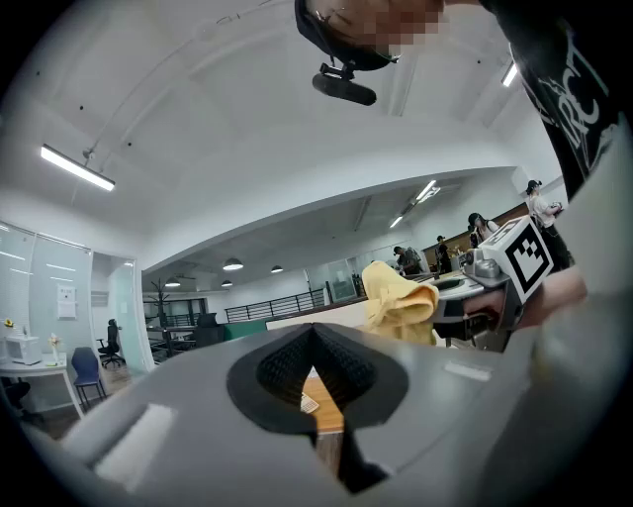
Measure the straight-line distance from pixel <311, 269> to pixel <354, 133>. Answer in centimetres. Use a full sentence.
The distance from pixel <311, 269> to pixel <354, 133> is 632.6 cm.
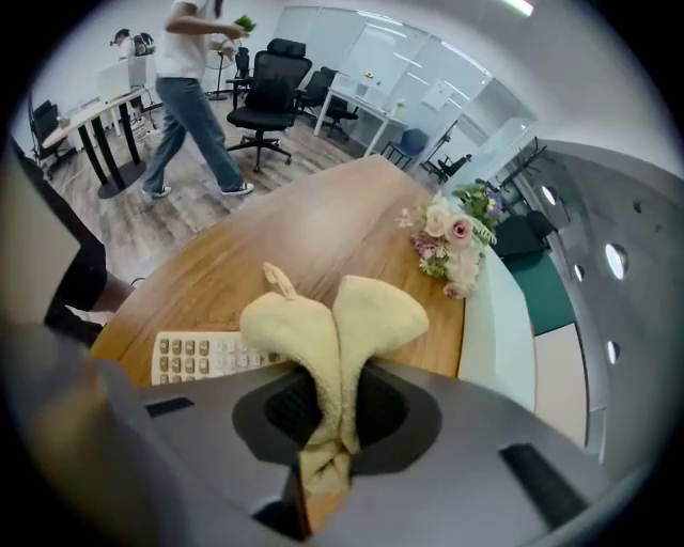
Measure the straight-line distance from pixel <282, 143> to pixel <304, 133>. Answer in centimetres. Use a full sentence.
The distance from pixel <282, 143> to pixel <304, 133> is 60.0 cm.
